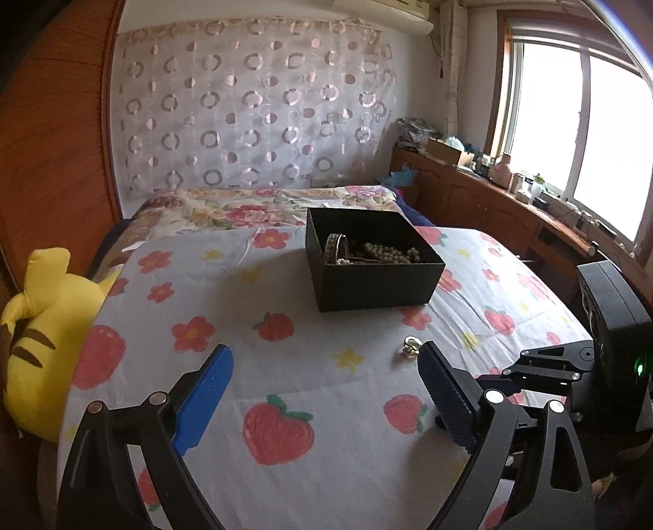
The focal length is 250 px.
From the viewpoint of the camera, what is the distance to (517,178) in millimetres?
1208

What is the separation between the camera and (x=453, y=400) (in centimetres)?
7.2

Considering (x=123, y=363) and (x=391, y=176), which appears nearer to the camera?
(x=123, y=363)

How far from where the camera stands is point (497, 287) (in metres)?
0.313

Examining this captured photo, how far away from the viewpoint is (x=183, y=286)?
0.827 feet

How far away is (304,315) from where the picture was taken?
239 mm

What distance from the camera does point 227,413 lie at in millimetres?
151

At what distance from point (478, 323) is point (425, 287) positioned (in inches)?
3.36

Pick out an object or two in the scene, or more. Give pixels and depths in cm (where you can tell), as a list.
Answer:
- pearl necklace (388, 253)
- floral quilt (253, 208): 110.2 cm
- wooden wardrobe (53, 143)
- bangle (337, 247)
- strawberry-print sheet (286, 285): 27.2 cm
- yellow plush toy (45, 338)

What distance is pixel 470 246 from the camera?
0.408 meters

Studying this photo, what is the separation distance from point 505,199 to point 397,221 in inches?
51.42

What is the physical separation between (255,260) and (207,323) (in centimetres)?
11.3

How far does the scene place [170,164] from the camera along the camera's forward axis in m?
1.544

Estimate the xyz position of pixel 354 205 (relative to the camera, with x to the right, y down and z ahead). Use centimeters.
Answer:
(14.2, -36.6, 124.0)

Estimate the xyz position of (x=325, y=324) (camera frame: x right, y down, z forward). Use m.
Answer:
(-0.001, 0.044, 0.233)

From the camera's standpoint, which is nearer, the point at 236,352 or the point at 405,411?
the point at 405,411

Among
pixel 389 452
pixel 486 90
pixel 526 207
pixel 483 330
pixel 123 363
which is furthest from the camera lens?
pixel 486 90

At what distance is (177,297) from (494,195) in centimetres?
161.2
